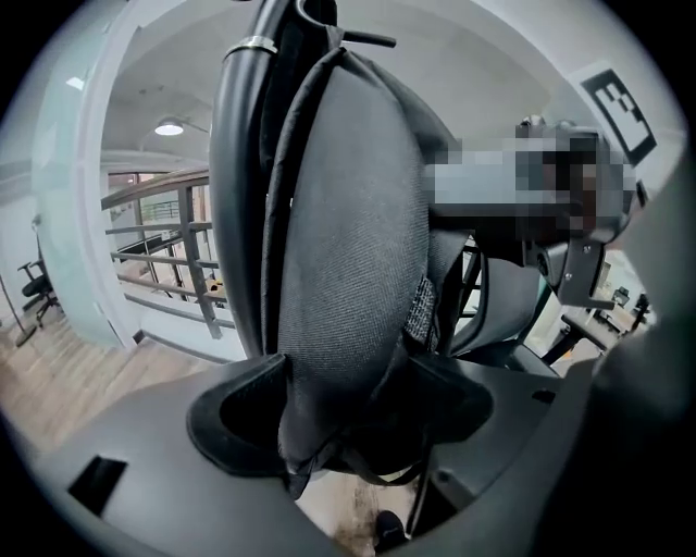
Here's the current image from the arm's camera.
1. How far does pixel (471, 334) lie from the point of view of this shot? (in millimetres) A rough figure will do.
Depth: 387 millimeters.
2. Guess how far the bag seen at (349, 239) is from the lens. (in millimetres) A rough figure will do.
Its depth is about 81 millimeters.
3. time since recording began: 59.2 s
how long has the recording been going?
it's been going for 59.2 seconds.
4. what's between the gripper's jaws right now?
it looks like a dark grey fabric bag is between the jaws.
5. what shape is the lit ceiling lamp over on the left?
round, like a shallow dome
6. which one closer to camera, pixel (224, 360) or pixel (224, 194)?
That would be pixel (224, 194).
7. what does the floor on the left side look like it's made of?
wood or wood-look planks
